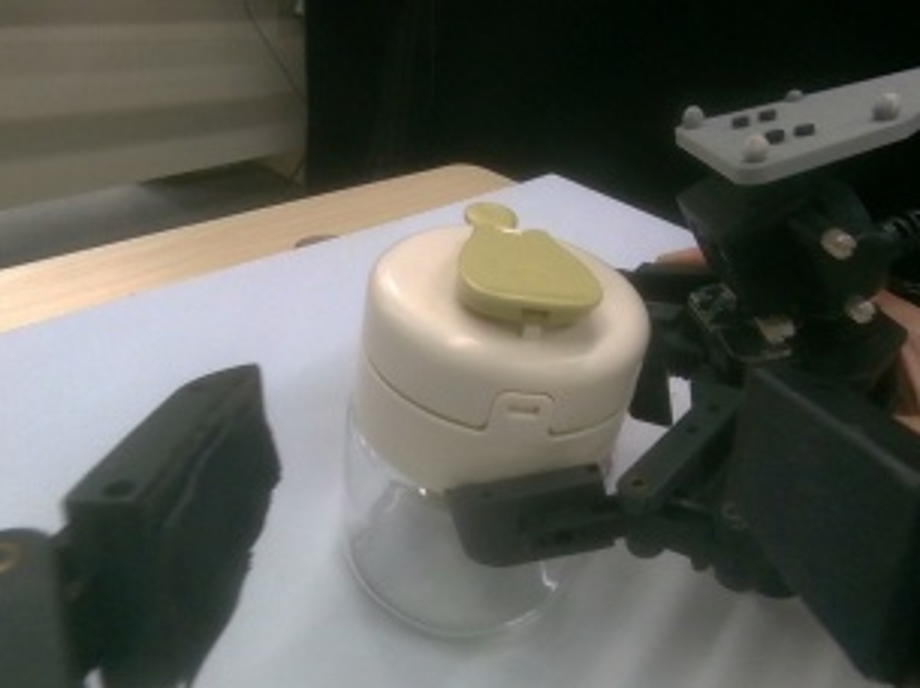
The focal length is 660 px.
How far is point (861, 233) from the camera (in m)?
0.14
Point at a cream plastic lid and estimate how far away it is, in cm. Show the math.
Pixel: (505, 327)
Edges: (362, 334), (637, 369)
Size in the image = sqrt((637 - 362)^2 + (369 - 334)^2) = 277 px
True size: about 7.1 cm
Depth = focal length * true size / size in the image = 660 * 7.1 / 277 = 16.9 cm
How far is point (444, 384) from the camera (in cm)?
15.8
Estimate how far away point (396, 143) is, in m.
1.38
